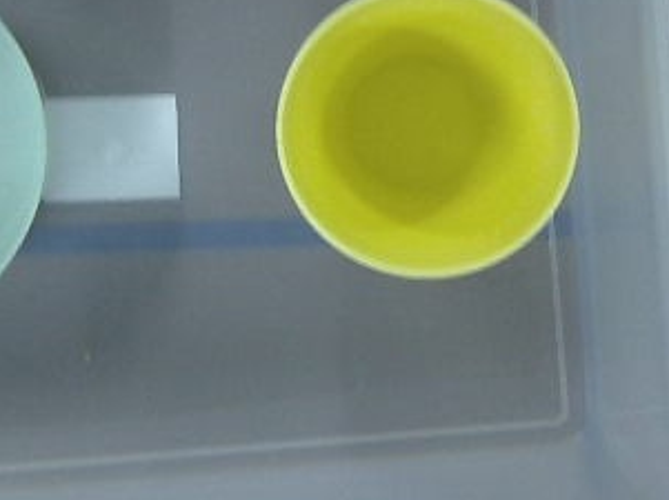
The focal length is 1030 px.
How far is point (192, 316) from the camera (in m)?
0.342
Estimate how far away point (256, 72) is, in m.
0.341
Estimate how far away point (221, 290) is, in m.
0.342
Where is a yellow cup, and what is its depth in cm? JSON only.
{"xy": [425, 121], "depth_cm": 34.0}
